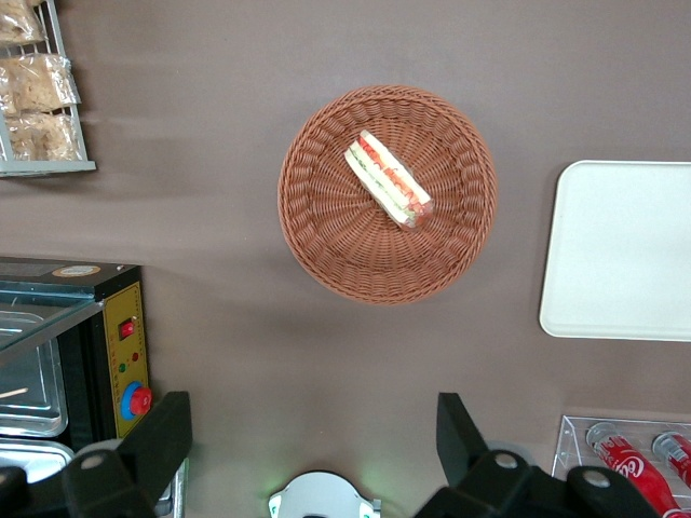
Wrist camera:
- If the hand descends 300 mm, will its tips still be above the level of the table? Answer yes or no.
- Yes.
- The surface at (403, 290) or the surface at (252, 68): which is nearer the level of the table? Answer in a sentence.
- The surface at (252, 68) is lower.
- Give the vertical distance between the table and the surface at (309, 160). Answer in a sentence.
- Its height is 28 mm.
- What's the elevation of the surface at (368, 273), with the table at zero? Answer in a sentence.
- It's 23 mm up.
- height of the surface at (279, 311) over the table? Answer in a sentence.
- It's 0 mm up.
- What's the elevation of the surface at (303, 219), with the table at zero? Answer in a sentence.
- It's 27 mm up.
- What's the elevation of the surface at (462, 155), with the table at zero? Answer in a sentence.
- It's 29 mm up.
